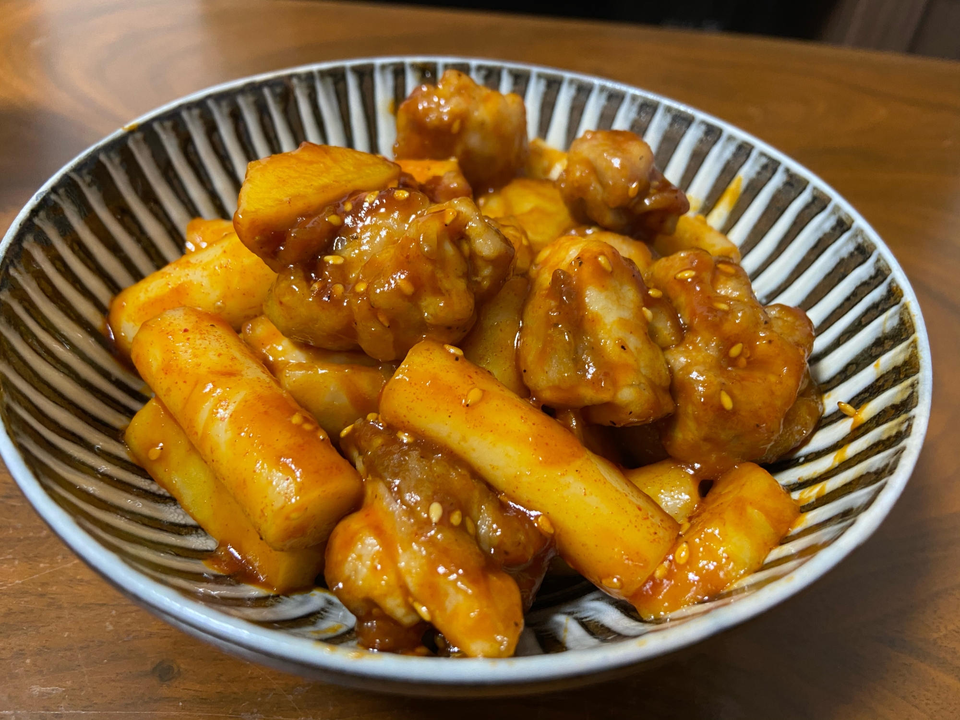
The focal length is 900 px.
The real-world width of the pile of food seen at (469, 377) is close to 15 centimeters.
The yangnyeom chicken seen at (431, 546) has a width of 3 centimeters.
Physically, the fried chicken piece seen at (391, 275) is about 5 centimeters in length.
